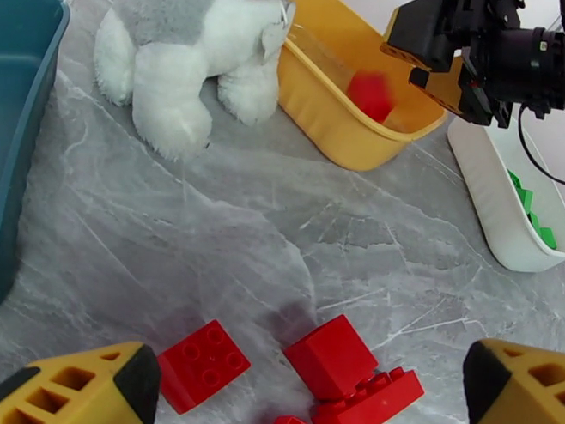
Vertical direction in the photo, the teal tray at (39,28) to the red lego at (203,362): down.
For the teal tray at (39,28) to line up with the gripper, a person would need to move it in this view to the right.
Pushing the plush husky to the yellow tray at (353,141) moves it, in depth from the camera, farther
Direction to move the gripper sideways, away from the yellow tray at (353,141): left.
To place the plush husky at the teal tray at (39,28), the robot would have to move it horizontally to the left in the image.
